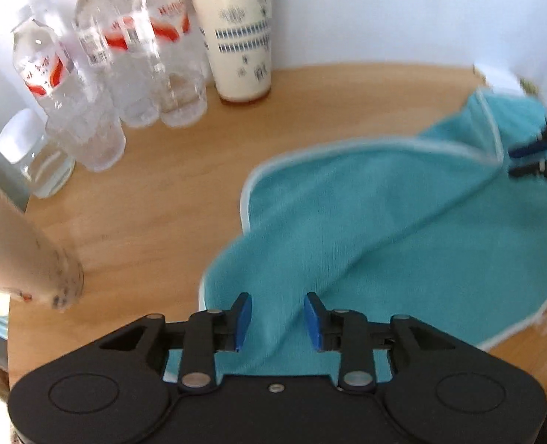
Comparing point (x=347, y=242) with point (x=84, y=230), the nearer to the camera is point (x=347, y=242).
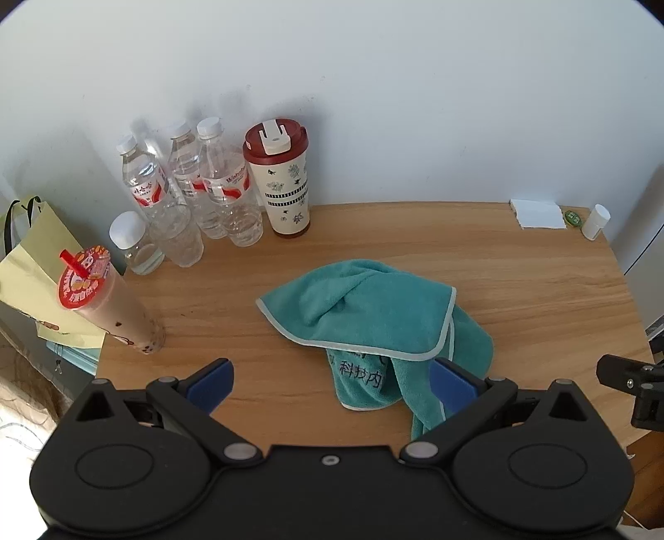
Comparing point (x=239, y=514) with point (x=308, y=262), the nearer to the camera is point (x=239, y=514).
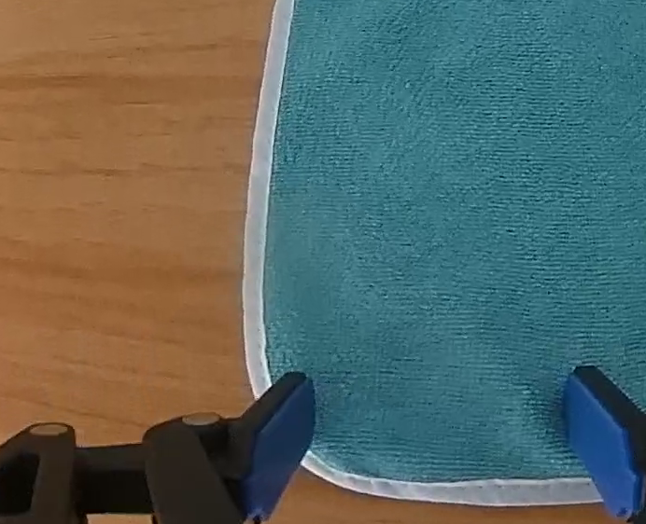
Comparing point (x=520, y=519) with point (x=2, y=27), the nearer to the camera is point (x=520, y=519).
